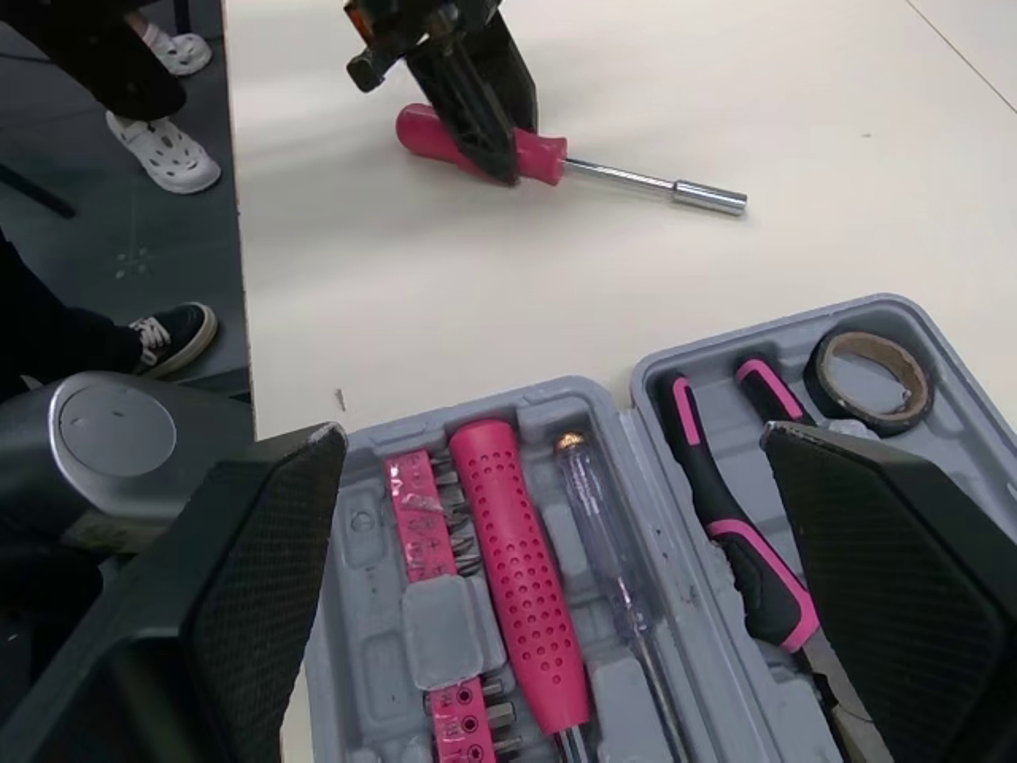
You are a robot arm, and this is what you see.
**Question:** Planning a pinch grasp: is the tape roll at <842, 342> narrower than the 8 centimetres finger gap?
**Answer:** yes

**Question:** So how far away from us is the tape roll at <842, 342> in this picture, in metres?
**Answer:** Close to 0.236 metres.

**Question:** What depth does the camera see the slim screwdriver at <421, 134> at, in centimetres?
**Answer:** Somewhere near 30.8 centimetres.

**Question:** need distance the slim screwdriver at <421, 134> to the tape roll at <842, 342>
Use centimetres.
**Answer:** About 21.5 centimetres, straight-line.

